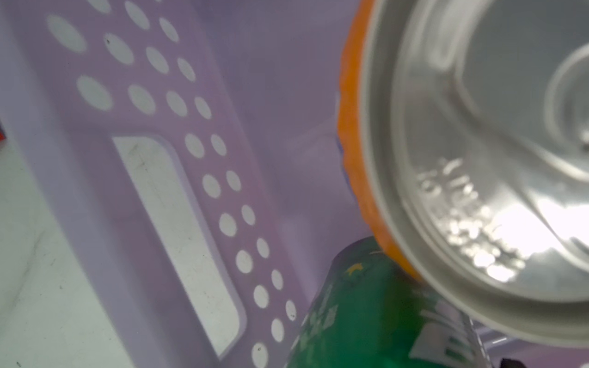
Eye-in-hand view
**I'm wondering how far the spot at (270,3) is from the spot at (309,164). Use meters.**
About 0.066 m apart.

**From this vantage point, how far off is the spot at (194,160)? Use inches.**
It's roughly 4.7 in from the lens.

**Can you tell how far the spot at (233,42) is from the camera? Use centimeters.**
Its depth is about 15.0 cm.

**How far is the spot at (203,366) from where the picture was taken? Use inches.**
3.5 in or so.

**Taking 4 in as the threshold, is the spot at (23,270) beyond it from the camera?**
yes

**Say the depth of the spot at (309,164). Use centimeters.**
14.9 cm from the camera.

